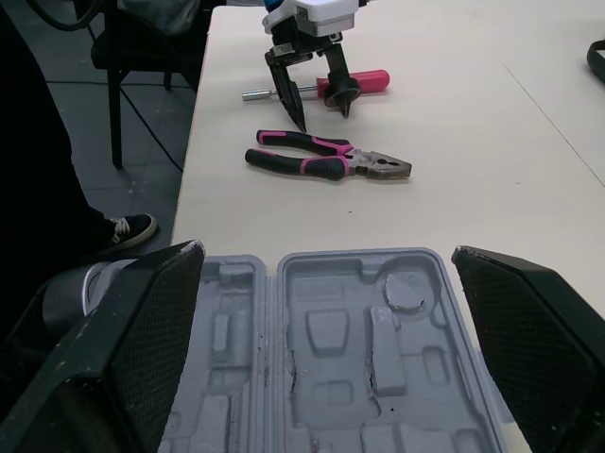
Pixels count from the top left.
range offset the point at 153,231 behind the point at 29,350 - 884 millimetres.
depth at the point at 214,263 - 265 millimetres.
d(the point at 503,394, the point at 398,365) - 152 millimetres.
